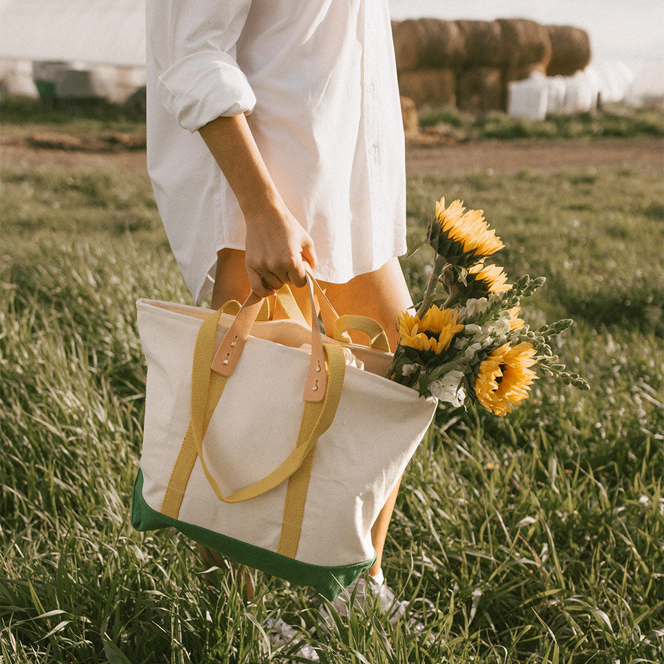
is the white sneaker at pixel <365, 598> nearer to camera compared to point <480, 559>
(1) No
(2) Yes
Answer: (2) Yes
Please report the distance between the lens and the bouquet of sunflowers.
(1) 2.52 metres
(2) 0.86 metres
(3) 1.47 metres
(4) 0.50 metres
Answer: (3) 1.47 metres
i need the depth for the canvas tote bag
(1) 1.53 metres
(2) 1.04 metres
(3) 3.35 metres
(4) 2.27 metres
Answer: (1) 1.53 metres
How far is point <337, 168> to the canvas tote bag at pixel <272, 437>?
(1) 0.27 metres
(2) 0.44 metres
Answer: (2) 0.44 metres
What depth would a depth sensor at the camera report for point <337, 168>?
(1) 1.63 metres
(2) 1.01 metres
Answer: (1) 1.63 metres
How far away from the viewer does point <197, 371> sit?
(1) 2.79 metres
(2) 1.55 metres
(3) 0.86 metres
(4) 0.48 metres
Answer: (2) 1.55 metres
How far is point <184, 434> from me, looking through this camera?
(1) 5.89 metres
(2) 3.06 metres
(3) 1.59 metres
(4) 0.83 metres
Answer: (3) 1.59 metres
